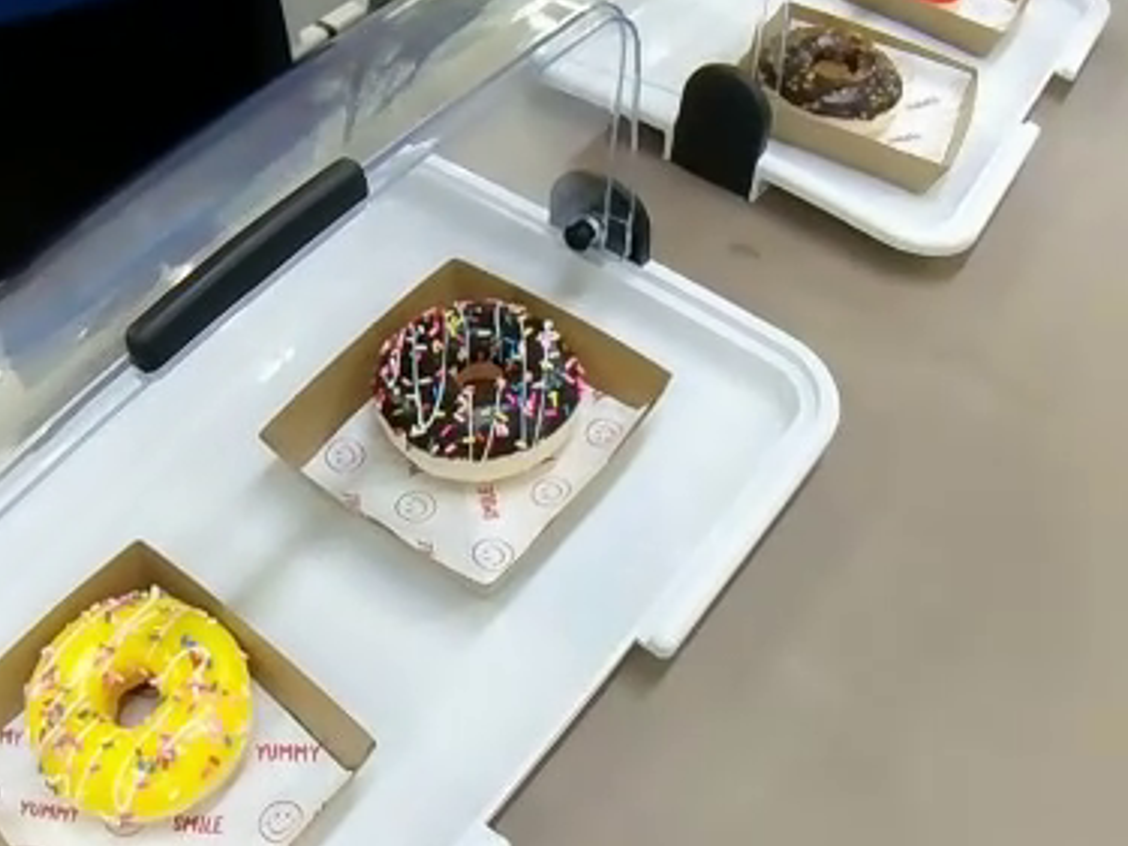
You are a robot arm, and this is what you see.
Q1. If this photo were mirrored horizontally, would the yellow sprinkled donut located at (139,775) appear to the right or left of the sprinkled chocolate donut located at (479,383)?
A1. right

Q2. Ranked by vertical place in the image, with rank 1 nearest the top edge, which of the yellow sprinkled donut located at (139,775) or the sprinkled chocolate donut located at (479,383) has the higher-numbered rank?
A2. the yellow sprinkled donut

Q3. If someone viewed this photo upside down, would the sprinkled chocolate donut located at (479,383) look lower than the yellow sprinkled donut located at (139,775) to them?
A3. yes

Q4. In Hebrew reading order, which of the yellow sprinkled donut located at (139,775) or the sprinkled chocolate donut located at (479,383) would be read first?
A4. the sprinkled chocolate donut

